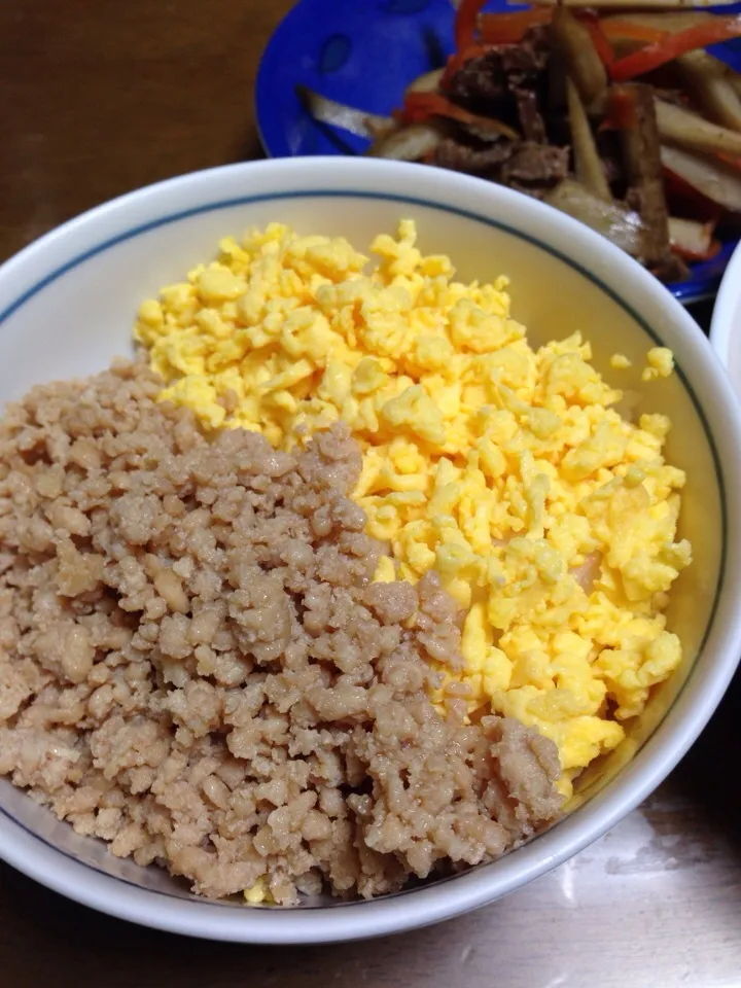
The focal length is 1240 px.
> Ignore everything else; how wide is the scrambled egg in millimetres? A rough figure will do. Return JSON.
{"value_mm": 52}
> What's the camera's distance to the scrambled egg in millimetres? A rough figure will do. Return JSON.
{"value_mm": 213}
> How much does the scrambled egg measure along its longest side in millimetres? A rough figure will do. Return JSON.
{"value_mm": 105}
